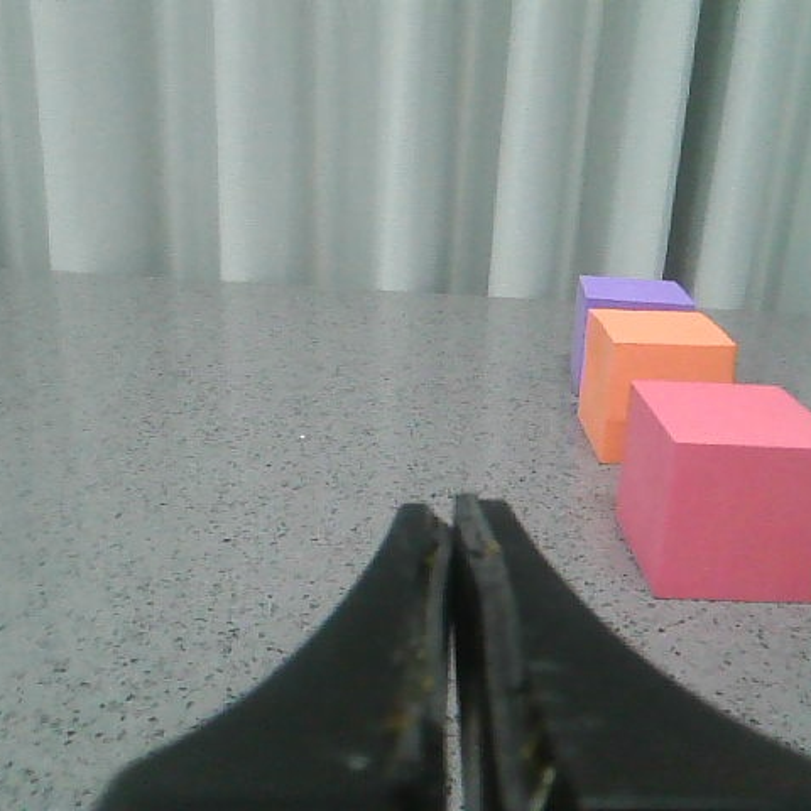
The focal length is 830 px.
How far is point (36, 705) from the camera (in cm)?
23.0
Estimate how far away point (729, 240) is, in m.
0.695
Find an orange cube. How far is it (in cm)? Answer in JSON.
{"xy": [634, 345], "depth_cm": 37.9}
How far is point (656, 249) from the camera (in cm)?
69.7
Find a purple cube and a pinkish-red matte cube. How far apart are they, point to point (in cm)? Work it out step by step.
Purple cube: pixel (600, 291), depth ≈ 48.0 cm
Pinkish-red matte cube: pixel (730, 489), depth ≈ 28.0 cm
Offset in the image plane ≈ 8.5 cm
Depth offset = 48.0 − 28.0 = 20.0 cm
Distance = √(offset in the image plane² + depth offset²) = √(8.5² + 20.0²) = 21.7 cm
